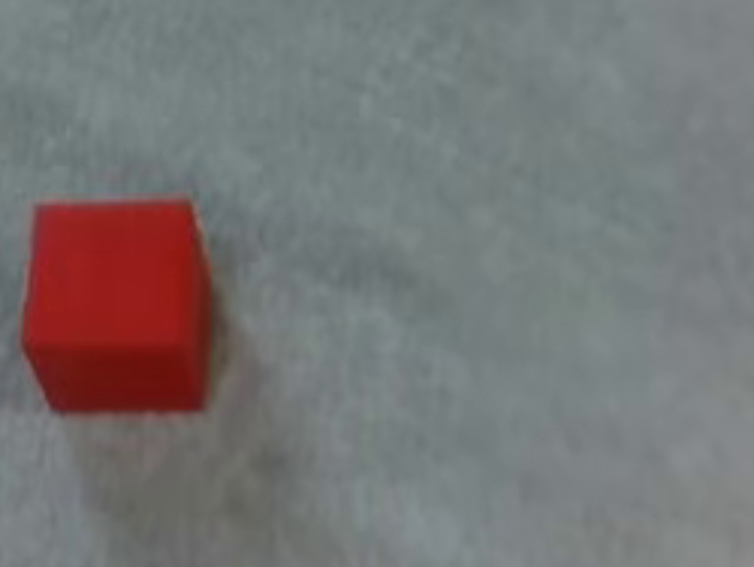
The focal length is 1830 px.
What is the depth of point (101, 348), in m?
0.43
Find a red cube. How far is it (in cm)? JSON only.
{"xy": [116, 285], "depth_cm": 43.6}
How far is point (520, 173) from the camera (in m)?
0.49
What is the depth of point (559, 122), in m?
0.49
